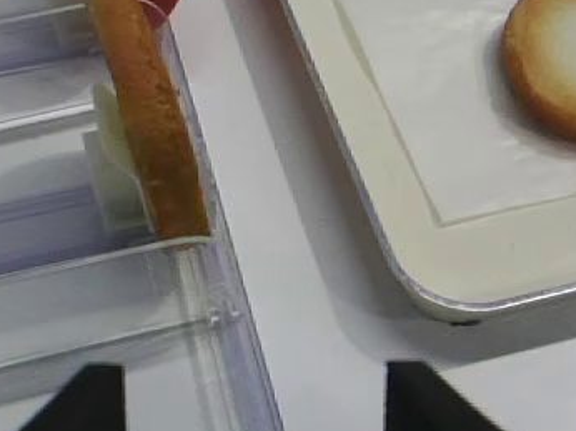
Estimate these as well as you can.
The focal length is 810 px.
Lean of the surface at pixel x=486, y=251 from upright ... 89°
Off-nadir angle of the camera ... 35°
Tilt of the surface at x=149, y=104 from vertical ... 58°
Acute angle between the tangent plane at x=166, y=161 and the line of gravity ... 19°
